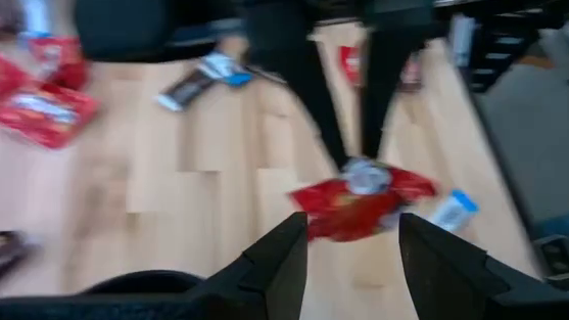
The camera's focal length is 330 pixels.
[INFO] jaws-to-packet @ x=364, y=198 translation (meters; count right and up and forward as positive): [0.005, 0.002, 0.018]
